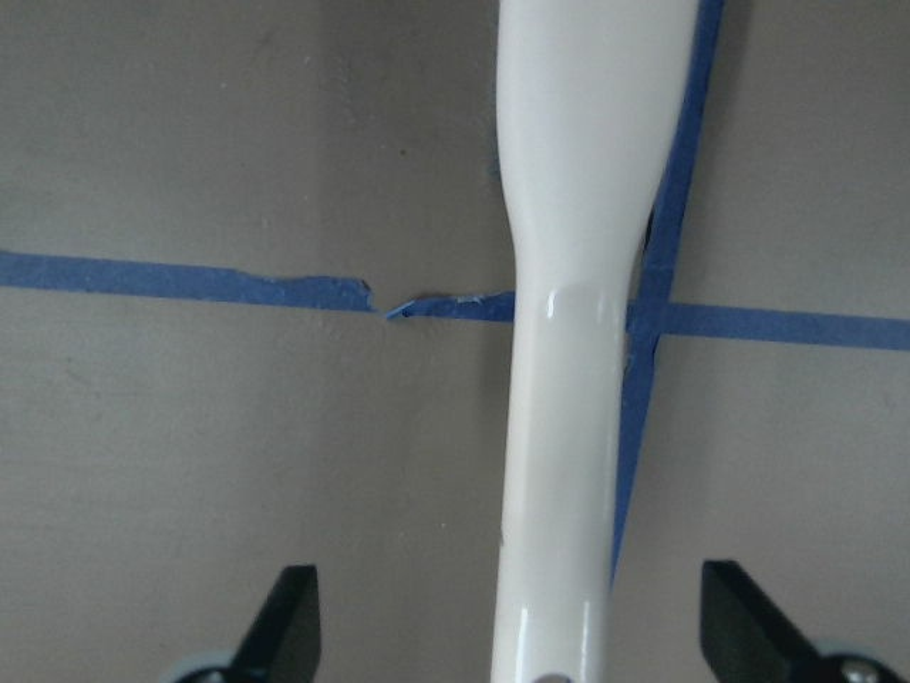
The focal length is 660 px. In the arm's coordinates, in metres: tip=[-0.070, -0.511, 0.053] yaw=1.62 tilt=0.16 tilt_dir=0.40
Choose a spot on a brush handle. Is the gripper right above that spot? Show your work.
Brush handle: pixel (592, 70)
Where the gripper would land: (507, 581)
Gap right in the picture ≈ 0.017 m
Gap up in the picture ≈ 0.114 m
Picture right, in the arm's axes = (cos(yaw), sin(yaw)) = (cos(1.62), sin(1.62)) = (-0.049, 0.999)
Picture up, in the arm's axes = (-sin(yaw), cos(yaw)) = (-0.999, -0.049)
Move = gap right · picture right + gap up · picture up = 0.017 · (-0.049, 0.999) + 0.114 · (-0.999, -0.049) = (-0.115, 0.011) m
Goal = tip + move = (-0.070, -0.511) + (-0.115, 0.011) = (-0.185, -0.500) m
Length of the move = √((-0.115)² + 0.011²) = 0.116 m
Lined up (within 0.02 m)? 0.116 ≥ 0.02, so no
